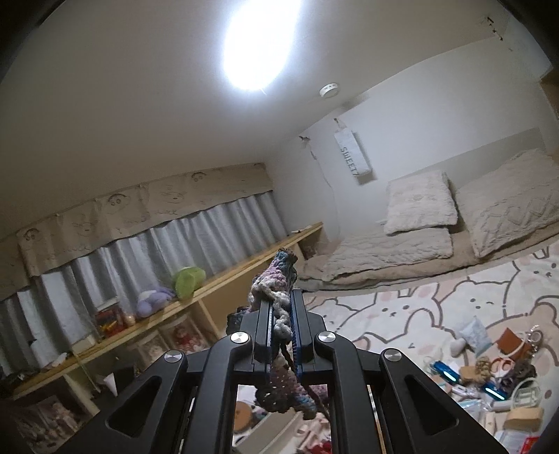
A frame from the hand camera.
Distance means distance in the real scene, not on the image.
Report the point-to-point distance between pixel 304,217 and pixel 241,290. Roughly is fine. 735 millimeters
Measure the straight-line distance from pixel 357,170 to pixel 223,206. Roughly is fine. 874 millimeters
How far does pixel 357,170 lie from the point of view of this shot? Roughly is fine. 1147 millimeters
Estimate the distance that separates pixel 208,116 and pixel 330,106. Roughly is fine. 757 millimeters
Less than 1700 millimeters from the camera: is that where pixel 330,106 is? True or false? true
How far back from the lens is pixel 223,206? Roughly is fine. 1375 millimeters
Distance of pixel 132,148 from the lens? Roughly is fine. 677 millimeters
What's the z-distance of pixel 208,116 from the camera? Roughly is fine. 767 millimeters
